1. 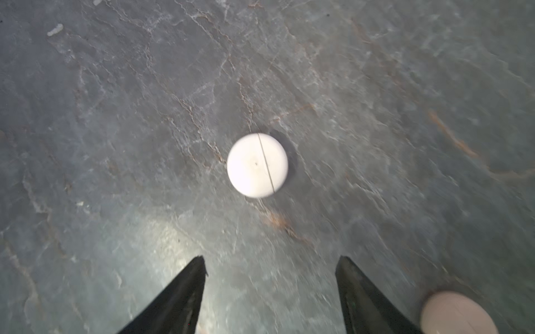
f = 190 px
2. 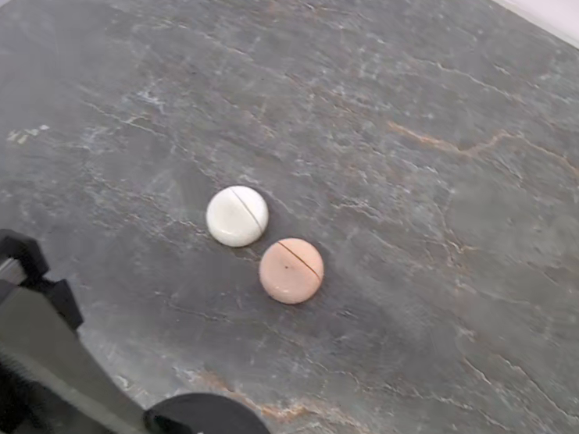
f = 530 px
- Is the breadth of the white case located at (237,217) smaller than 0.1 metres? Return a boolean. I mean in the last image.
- true
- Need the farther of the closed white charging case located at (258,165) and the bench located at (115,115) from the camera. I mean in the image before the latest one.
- The bench, it's more distant.
